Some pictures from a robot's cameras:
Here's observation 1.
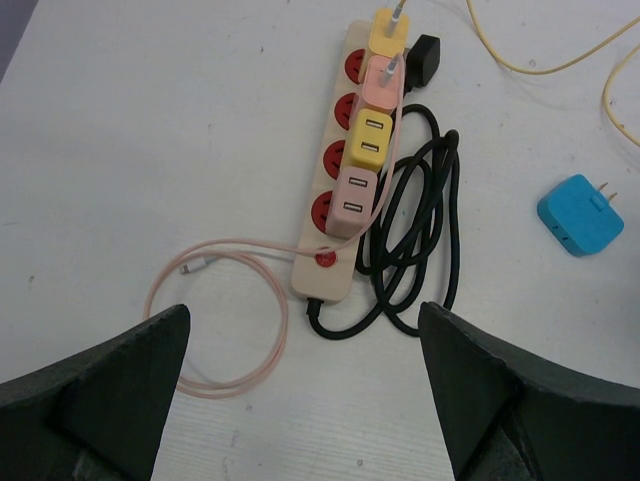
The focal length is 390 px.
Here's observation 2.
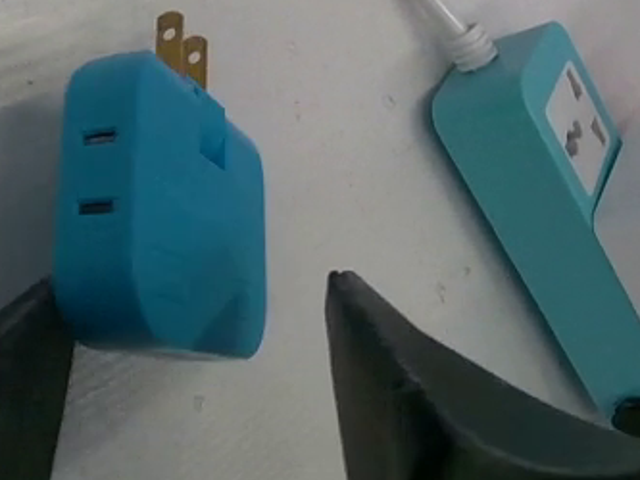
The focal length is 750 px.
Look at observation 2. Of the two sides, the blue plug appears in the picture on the left.
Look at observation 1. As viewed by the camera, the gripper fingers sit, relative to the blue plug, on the left.
